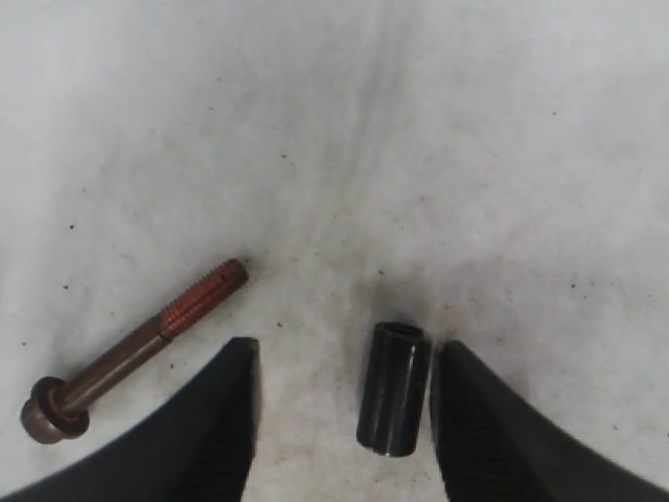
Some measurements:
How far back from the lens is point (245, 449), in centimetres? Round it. About 11 centimetres
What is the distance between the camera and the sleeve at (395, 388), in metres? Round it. About 0.15 metres
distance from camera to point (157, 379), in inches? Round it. About 6 inches
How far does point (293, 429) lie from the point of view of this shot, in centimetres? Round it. About 16 centimetres
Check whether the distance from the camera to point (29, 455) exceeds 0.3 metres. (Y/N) N
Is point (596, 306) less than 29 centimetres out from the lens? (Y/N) Y
